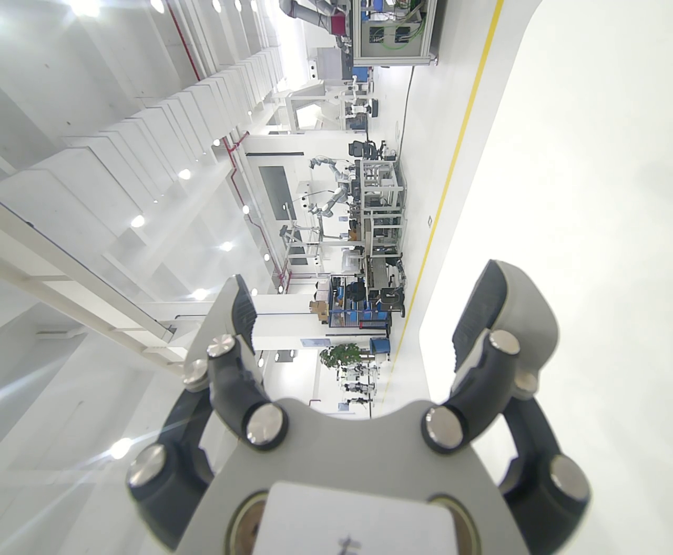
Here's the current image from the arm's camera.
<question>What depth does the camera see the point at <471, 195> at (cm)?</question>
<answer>around 52.4 centimetres</answer>
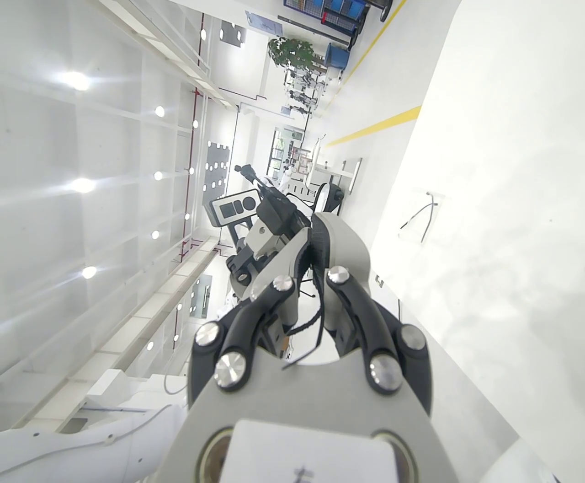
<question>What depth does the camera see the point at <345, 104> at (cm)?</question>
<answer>around 415.3 centimetres</answer>
